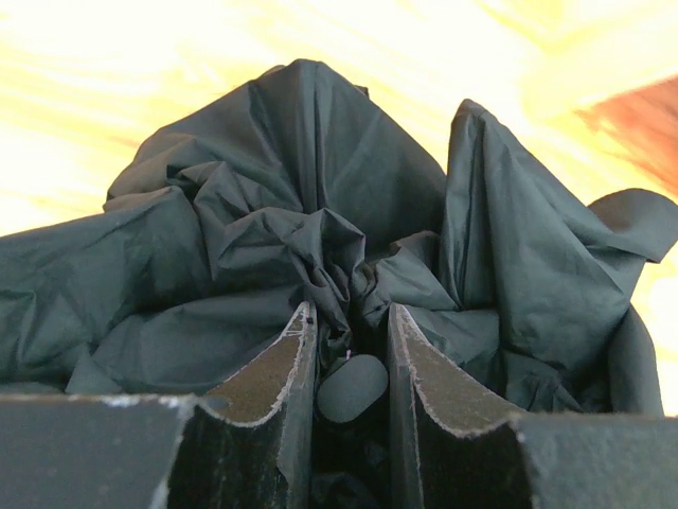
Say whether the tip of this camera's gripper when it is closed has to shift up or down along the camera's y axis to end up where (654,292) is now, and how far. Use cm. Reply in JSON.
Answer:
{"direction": "down", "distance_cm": 3.6}

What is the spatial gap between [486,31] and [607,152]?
243 millimetres

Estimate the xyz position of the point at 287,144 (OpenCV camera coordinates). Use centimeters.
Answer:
(-2.4, -5.1, 21.6)

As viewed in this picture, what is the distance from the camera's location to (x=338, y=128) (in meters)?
0.225

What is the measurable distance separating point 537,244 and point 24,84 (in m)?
0.360

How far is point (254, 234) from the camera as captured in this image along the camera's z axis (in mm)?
174

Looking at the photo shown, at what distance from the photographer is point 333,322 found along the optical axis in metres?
0.146

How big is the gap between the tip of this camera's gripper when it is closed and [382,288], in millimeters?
16

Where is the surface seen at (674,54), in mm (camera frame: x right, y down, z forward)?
(296, -177, 388)

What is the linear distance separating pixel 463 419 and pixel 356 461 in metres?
0.066

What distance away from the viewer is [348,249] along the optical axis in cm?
16.8

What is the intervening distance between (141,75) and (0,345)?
255 millimetres

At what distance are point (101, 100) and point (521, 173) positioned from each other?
0.316 meters

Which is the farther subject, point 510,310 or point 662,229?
point 662,229

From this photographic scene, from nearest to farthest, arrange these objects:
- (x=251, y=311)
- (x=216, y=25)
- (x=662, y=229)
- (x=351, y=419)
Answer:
(x=351, y=419), (x=251, y=311), (x=662, y=229), (x=216, y=25)

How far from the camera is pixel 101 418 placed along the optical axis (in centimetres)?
3.4

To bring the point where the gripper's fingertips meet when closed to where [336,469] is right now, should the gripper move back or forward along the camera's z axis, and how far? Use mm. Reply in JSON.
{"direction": "back", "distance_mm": 28}

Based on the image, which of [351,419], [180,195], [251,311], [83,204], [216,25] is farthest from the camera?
[216,25]

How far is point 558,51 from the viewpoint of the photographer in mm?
535

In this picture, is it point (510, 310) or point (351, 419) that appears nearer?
point (351, 419)

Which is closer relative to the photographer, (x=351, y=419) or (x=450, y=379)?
(x=450, y=379)

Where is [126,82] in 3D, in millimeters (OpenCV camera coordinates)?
(-165, -134, 363)

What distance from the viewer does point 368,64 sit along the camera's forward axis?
45.2 centimetres

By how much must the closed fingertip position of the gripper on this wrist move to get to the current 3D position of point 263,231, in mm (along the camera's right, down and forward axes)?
(-34, -27, 25)

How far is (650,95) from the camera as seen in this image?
0.647 m

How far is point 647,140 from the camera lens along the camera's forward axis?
2.106ft

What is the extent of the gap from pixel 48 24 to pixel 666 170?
77.2 cm
